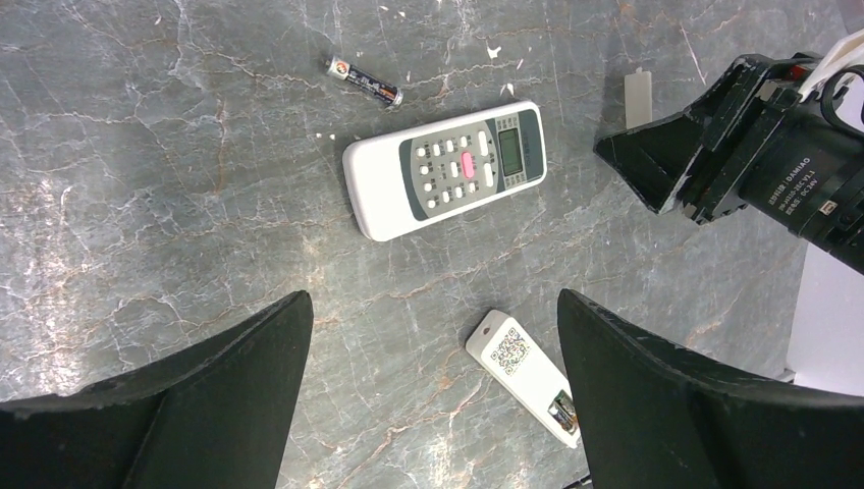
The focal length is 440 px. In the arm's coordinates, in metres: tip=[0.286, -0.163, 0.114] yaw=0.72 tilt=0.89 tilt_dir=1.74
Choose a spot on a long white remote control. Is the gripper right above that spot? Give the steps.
Long white remote control: at (430, 170)
Where the gripper would land: (328, 254)
Offset right in the image ≈ 0.053 m
Offset up in the image ≈ 0.044 m
Image right, in the arm's axes = (cos(yaw), sin(yaw)) = (cos(0.72), sin(0.72)) = (0.752, 0.659)
Image up, in the arm's axes = (-sin(yaw), cos(yaw)) = (-0.659, 0.752)
Move = offset right × image right + offset up × image up = 0.053 × (0.752, 0.659) + 0.044 × (-0.659, 0.752) = (0.011, 0.068) m
Goal = tip + move = (0.286, -0.163) + (0.011, 0.068) = (0.297, -0.095) m
Length of the move = √(0.011² + 0.068²) = 0.069 m
Lined up (within 0.02 m)? 0.069 ≥ 0.02, so no
